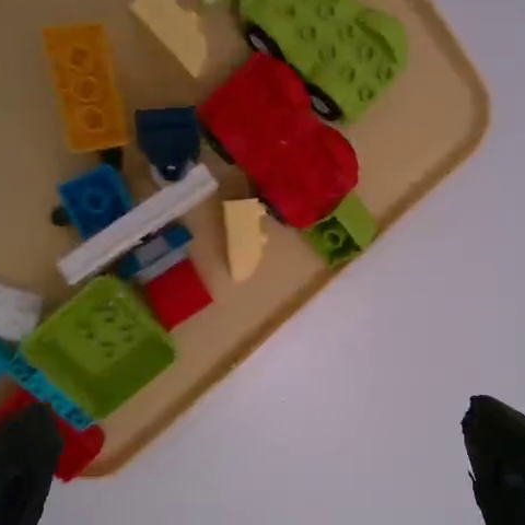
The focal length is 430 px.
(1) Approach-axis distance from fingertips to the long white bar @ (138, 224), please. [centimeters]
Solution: About 14.8 centimeters
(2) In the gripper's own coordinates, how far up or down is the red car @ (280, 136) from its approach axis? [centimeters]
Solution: Up 3.2 centimeters
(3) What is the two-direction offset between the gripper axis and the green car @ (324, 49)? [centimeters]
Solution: Right 3.5 centimeters, then up 7.7 centimeters
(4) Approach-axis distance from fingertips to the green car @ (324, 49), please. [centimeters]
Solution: About 20.2 centimeters
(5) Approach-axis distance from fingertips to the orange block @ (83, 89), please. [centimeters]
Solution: About 17.9 centimeters
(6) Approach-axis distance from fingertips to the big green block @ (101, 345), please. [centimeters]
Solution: About 13.0 centimeters
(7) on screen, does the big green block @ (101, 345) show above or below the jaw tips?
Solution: Above
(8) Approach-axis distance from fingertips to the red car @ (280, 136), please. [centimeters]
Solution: About 18.4 centimeters
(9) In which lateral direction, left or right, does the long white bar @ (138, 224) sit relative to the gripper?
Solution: Left
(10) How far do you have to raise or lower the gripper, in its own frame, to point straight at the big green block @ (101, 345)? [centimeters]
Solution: Down 7.5 centimeters
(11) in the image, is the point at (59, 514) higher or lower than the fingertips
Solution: Lower
